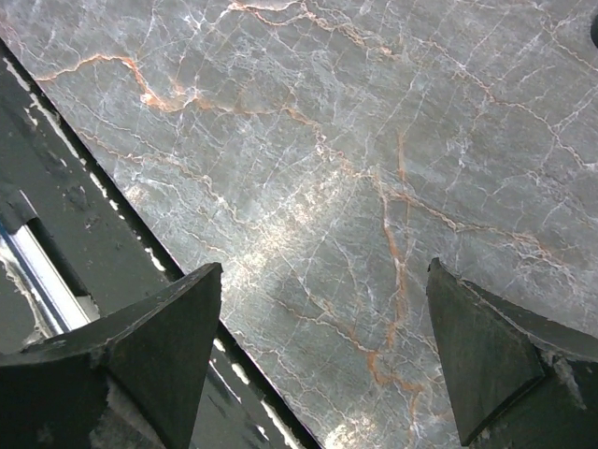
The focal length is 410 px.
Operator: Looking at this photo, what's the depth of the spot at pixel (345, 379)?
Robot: Approximately 170 mm.
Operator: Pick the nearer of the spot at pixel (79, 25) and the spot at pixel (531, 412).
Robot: The spot at pixel (531, 412) sits closer.
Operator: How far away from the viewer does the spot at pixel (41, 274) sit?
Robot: I'd say 220 mm.
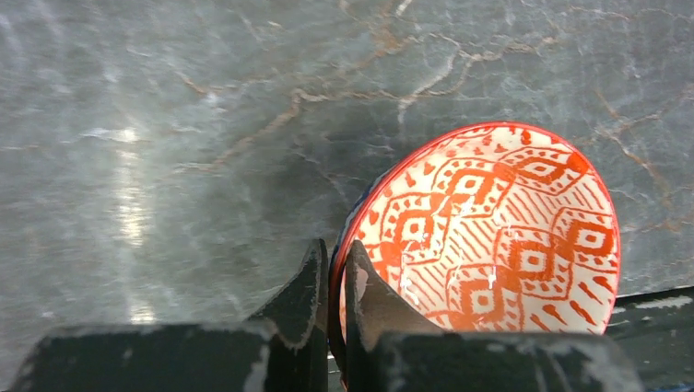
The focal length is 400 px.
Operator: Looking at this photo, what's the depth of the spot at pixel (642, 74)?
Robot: Approximately 219 mm.
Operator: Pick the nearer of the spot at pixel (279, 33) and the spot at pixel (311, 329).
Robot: The spot at pixel (311, 329) sits closer.
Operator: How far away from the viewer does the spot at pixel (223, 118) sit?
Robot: I'd say 158 mm.
